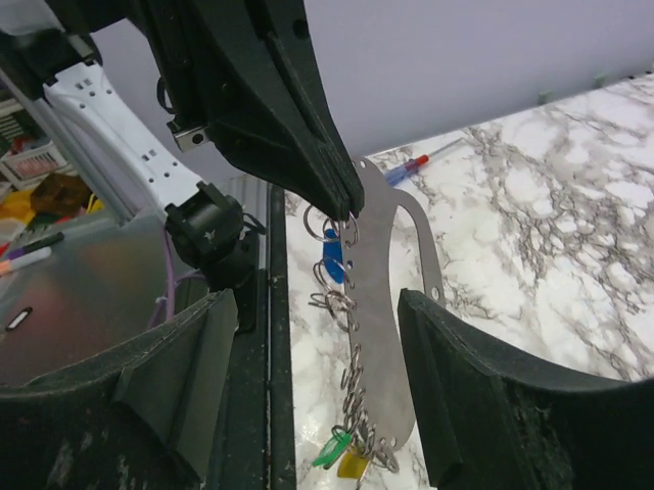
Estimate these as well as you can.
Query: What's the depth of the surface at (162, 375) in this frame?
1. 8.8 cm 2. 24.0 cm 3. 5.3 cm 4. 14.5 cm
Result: 1
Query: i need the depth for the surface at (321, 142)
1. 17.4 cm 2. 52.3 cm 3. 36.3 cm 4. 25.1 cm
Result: 1
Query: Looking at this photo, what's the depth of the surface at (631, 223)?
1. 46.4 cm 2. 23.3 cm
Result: 1
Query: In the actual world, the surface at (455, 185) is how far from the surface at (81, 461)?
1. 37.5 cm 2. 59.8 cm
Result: 2
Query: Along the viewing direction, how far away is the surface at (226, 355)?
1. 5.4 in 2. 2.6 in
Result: 1
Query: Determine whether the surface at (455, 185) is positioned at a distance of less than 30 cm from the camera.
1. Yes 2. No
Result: 2
